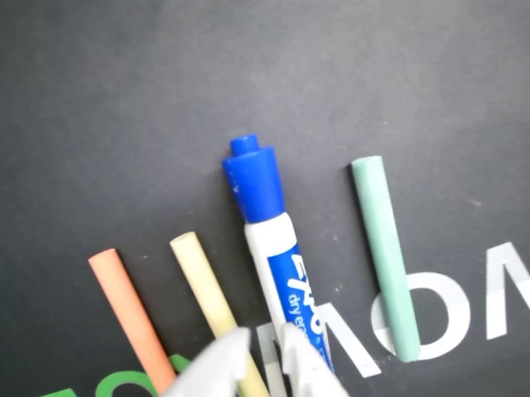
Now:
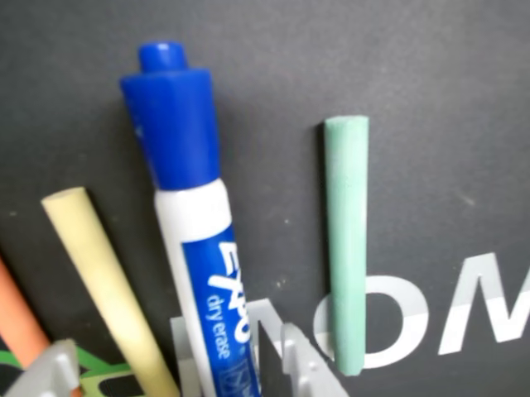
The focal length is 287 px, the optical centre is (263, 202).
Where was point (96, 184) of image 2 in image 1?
[200, 229]
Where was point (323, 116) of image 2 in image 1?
[349, 159]
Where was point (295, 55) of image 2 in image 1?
[323, 124]
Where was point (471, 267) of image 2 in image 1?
[494, 256]
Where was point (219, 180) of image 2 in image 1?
[285, 213]
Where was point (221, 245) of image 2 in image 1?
[293, 256]
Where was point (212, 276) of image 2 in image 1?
[290, 279]
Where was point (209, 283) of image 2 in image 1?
[288, 284]
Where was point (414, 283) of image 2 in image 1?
[449, 276]
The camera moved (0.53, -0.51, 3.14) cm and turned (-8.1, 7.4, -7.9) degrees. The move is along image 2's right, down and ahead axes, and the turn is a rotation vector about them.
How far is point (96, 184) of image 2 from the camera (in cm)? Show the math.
In image 1: (200, 229)
Lens distortion: small
With the camera's turn undone = (200, 229) rotated by (8.1, -7.4, 7.9) degrees = (160, 177)
Disparity in x = 160 − 96 = 64 px
Pixels from centre = 160 − 263 = -103 px
Depth = (focal length × move right − pixels from centre × move ahead) / disparity = (287 × 0.53 − (-103) × 3.14) / 64 = (152.11 − (-323.42)) / 64 = 475.53 / 64 = 7.4 cm
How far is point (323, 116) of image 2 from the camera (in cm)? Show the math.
In image 1: (349, 159)
Lens distortion: small
With the camera's turn undone = (349, 159) rotated by (8.1, -7.4, 7.9) degrees = (320, 128)
Disparity in y = 128 − 116 = 12 px
Pixels from centre = 128 − 202 = -74 px
Depth = (focal length × move down − pixels from centre × move ahead) / disparity = (287 × (-0.51) − (-74) × 3.14) / 12 = (-146.37 − (-232.36)) / 12 = 85.99 / 12 = 7.2 cm
